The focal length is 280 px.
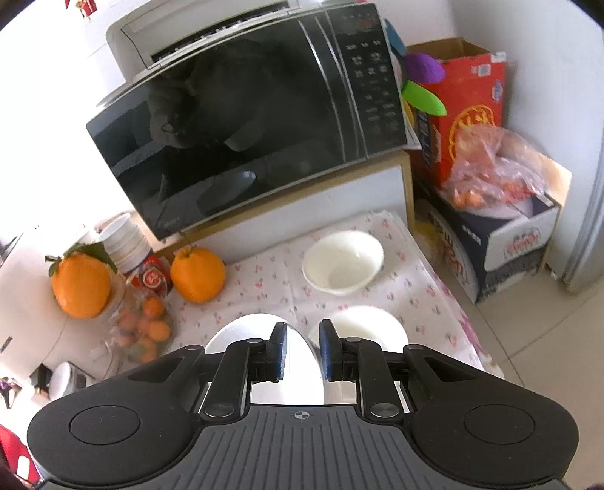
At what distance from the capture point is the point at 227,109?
0.331 metres

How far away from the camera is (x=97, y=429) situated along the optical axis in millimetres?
39

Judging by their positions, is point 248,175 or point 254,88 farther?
point 248,175

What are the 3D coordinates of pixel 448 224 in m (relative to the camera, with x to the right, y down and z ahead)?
(0.358, -0.090, 0.625)

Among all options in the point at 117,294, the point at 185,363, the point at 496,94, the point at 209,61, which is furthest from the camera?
the point at 496,94

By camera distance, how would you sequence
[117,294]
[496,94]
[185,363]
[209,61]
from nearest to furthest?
[185,363] < [209,61] < [117,294] < [496,94]

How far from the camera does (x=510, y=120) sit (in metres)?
0.510

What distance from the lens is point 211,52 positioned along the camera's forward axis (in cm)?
27.1

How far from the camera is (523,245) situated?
19.88 inches

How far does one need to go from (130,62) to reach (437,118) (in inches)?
22.28

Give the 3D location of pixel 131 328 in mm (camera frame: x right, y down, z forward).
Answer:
(-275, 108, 384)

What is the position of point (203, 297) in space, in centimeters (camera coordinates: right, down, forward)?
(-16.6, 6.0, 44.6)

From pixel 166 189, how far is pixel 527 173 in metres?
0.651

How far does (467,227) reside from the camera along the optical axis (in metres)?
0.534

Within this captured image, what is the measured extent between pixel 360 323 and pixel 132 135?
1.310ft

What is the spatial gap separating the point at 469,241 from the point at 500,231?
0.090m

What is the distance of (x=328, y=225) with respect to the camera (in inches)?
20.81

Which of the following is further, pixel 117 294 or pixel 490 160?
pixel 490 160

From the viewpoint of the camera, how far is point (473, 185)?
1.634 feet

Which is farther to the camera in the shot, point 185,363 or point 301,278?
point 301,278

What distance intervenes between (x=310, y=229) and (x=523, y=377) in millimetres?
591

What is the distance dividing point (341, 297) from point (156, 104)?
0.377 meters

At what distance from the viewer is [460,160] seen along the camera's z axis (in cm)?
53.9
